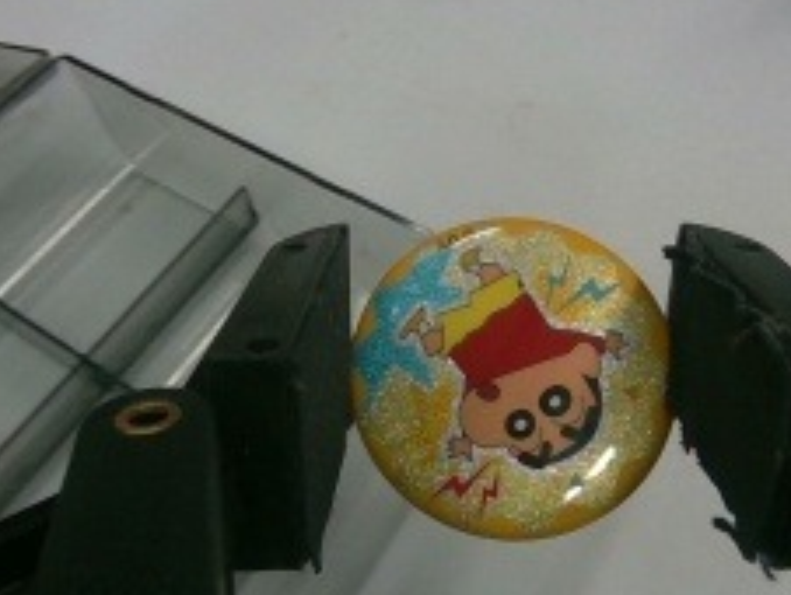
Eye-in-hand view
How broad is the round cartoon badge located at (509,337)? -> 0.036 m
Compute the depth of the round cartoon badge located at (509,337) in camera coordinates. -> 0.090 m
